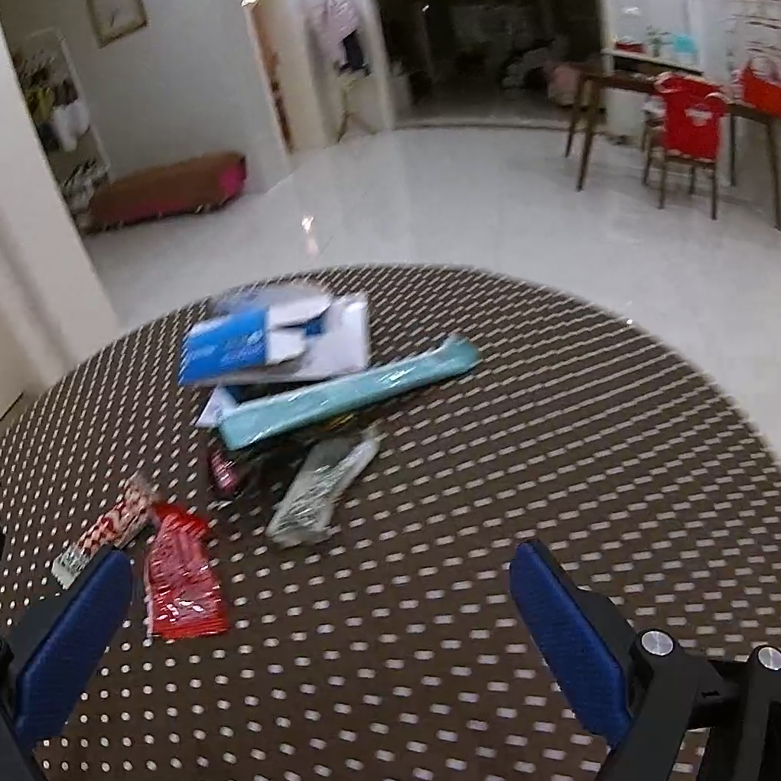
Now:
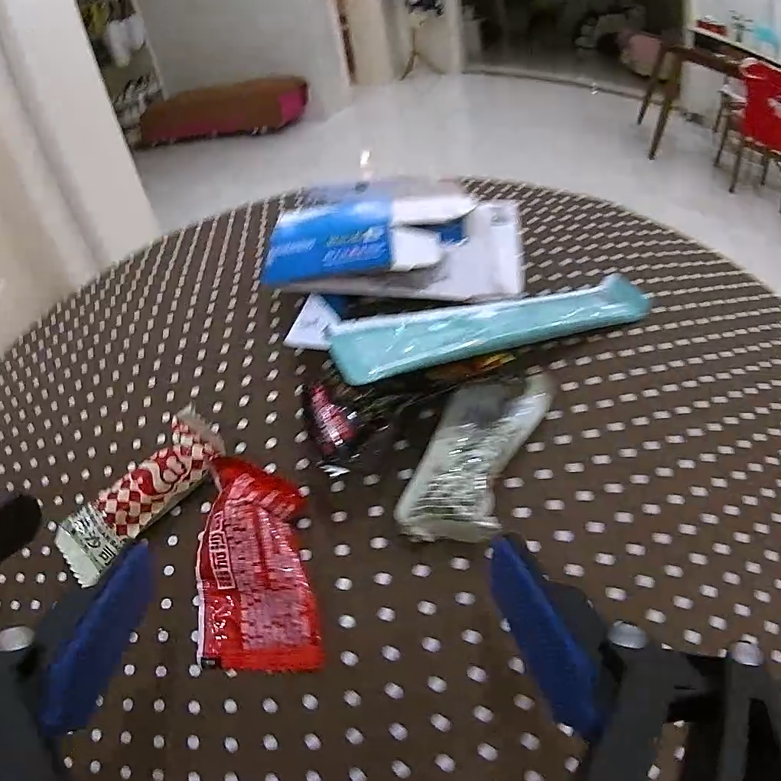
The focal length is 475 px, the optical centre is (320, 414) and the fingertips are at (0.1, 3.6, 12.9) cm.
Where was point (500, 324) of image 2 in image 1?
[342, 394]
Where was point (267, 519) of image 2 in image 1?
[186, 538]
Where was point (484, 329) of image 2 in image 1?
[328, 399]
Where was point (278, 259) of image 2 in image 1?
[191, 364]
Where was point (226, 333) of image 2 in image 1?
[161, 419]
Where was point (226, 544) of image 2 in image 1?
[162, 557]
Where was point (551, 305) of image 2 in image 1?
[387, 373]
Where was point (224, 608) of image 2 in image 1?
[164, 599]
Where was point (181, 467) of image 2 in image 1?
[132, 513]
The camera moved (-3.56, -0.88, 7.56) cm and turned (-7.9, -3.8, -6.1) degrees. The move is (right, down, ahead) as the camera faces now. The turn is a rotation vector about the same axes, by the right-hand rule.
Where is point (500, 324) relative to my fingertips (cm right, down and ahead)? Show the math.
Match in image 1: (342, 394)
Lens distortion: too large to triangulate
Depth by eye ≈ 15.7 cm
Right of the camera ≈ 6.3 cm
Down from the camera ≈ -3.2 cm
Offset = (right, down, depth) - fingertips = (6.3, -3.2, 15.7) - (0.1, 3.6, 12.9) = (6.2, -6.8, 2.8) cm
If I closed now, would that point be between the fingertips? no
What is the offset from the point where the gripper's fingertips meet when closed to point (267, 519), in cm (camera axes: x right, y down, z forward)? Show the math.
Match in image 1: (186, 538)
Lens distortion: too large to triangulate
Depth by eye ≈ 14.2 cm
Right of the camera = (x - centre x) * depth / focal length = (267 - 320) * 14.2 / 475 = -1.6 cm
Down from the camera = (y - centre y) * depth / focal length = (519 - 414) * 14.2 / 475 = 3.1 cm
Offset = (right, down, depth) - fingertips = (-1.6, 3.1, 14.2) - (0.1, 3.6, 12.9) = (-1.7, -0.5, 1.3) cm
If I closed now, would that point be between the fingertips? maybe
